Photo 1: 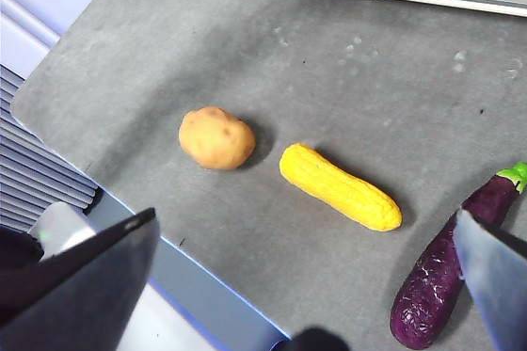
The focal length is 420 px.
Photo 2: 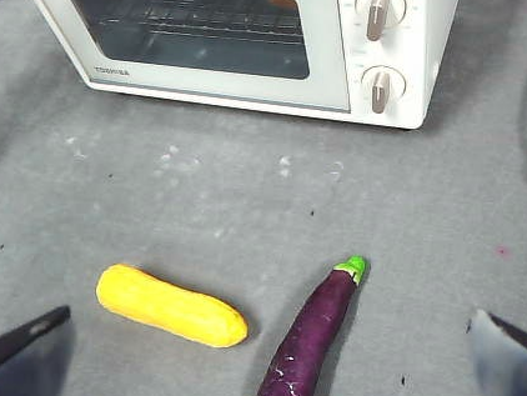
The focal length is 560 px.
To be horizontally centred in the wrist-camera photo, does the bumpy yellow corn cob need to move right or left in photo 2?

right

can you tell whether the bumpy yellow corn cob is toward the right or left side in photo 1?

right

